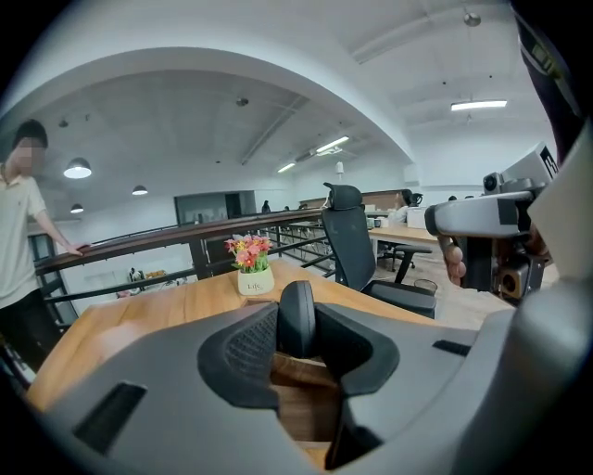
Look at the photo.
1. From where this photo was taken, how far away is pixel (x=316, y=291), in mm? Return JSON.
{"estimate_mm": 468}
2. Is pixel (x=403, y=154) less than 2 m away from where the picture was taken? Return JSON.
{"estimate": false}
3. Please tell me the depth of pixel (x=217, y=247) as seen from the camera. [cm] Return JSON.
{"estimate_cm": 529.3}
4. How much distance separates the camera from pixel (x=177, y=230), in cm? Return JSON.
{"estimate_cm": 57.3}
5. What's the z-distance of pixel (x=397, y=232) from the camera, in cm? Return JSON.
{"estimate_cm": 127.5}
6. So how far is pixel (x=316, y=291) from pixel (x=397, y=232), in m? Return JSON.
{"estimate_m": 1.277}
